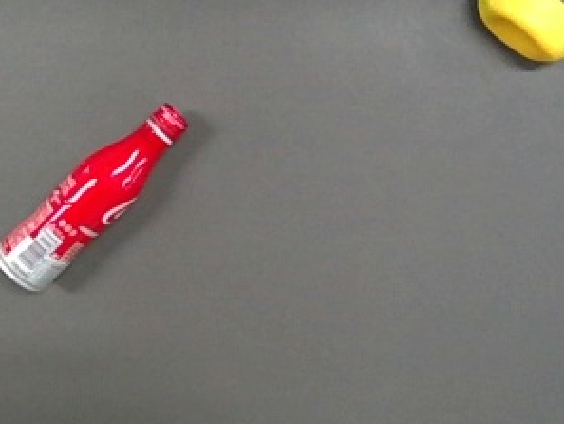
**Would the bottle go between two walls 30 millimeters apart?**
no

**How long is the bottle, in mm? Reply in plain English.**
I'd say 186 millimeters.

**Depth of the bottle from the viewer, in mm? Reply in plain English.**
562 millimeters, roughly.

